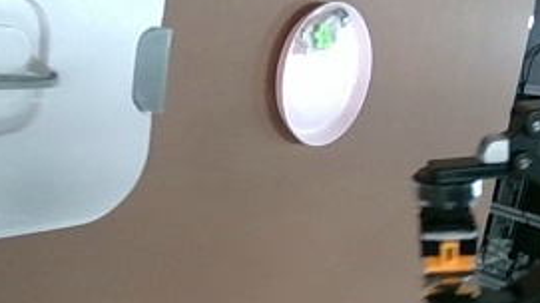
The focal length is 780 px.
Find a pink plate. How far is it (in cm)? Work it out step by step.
Pixel: (323, 70)
Opposite edges: (313, 145), (334, 3)
Span in pixels = sqrt((334 - 313)**2 + (145 - 3)**2) = 144 px
Actual span ~ 18.2 cm
Depth = focal length * actual span / span in pixels = 780 * 18.2 / 144 = 98.6 cm
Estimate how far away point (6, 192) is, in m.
0.522
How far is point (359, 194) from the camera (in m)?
1.149
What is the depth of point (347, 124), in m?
1.054
